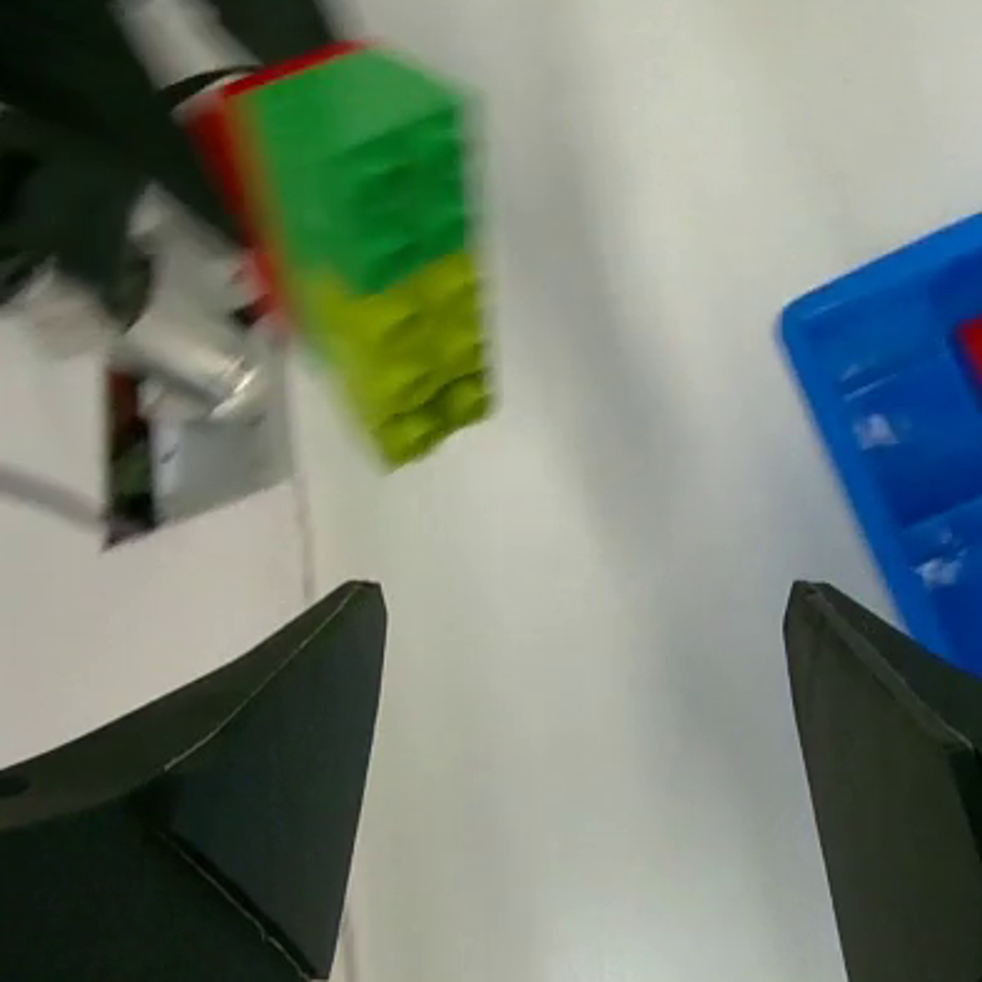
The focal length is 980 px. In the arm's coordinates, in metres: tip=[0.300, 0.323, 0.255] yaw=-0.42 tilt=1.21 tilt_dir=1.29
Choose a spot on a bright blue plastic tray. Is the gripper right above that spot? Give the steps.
Bright blue plastic tray: pixel (973, 529)
Going straight down, the gripper lands at: (829, 726)
Offset right in the picture ≈ 0.063 m
Offset up in the picture ≈ 0.068 m
Picture right, in the arm's axes = (cos(yaw), sin(yaw)) = (cos(-0.42), sin(-0.42)) = (0.913, -0.408)
Picture up, in the arm's axes = (-sin(yaw), cos(yaw)) = (0.408, 0.913)
Move = offset right · picture right + offset up · picture up = 0.063 · (0.913, -0.408) + 0.068 · (0.408, 0.913) = (0.085, 0.036) m
Goal = tip + move = (0.300, 0.323) + (0.085, 0.036) = (0.385, 0.359) m
Distance to move = √(0.085² + 0.036²) = 0.092 m
Lined up (within 0.02 m)? 0.092 ≥ 0.02, so no
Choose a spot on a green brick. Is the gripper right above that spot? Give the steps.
Green brick: pixel (360, 135)
Going straight down, the gripper lands at: (829, 726)
Offset right in the picture ≈ -0.032 m
Offset up in the picture ≈ 0.080 m
Picture right, in the arm's axes = (cos(yaw), sin(yaw)) = (cos(-0.42), sin(-0.42)) = (0.913, -0.408)
Picture up, in the arm's axes = (-sin(yaw), cos(yaw)) = (0.408, 0.913)
Move = offset right · picture right + offset up · picture up = -0.032 · (0.913, -0.408) + 0.080 · (0.408, 0.913) = (0.003, 0.086) m
Goal = tip + move = (0.300, 0.323) + (0.003, 0.086) = (0.303, 0.409) m
Distance to move = √(0.003² + 0.086²) = 0.086 m
Lined up (within 0.02 m)? 0.086 ≥ 0.02, so no
